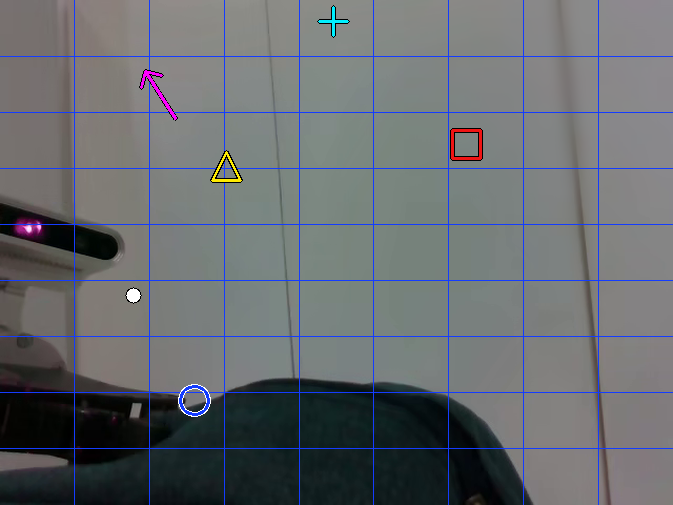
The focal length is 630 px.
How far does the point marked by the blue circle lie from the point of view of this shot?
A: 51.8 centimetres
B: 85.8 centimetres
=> B
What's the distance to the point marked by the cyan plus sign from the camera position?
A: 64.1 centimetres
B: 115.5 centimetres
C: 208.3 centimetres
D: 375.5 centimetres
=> A
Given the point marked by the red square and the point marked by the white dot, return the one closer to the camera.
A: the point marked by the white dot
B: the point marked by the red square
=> B
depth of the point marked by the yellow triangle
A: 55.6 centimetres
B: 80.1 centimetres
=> B
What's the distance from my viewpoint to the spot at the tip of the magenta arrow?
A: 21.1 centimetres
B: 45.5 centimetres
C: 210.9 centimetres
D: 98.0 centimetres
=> D
